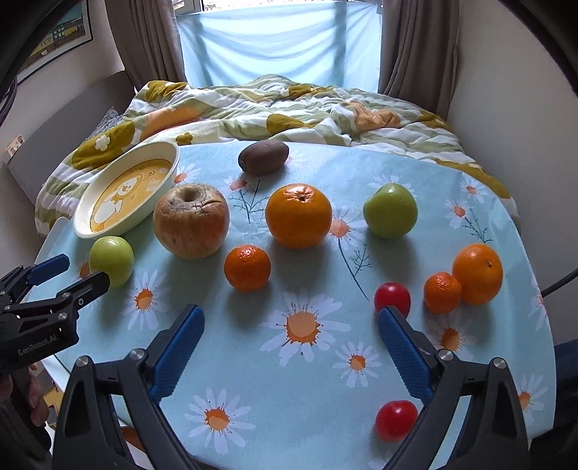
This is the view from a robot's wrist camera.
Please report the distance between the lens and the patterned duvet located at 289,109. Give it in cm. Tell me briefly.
The z-distance from the camera to the patterned duvet located at 289,109 is 83 cm.
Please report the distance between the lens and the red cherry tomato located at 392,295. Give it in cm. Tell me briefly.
The z-distance from the camera to the red cherry tomato located at 392,295 is 15 cm.
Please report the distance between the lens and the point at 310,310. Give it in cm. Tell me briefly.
The z-distance from the camera to the point at 310,310 is 17 cm.
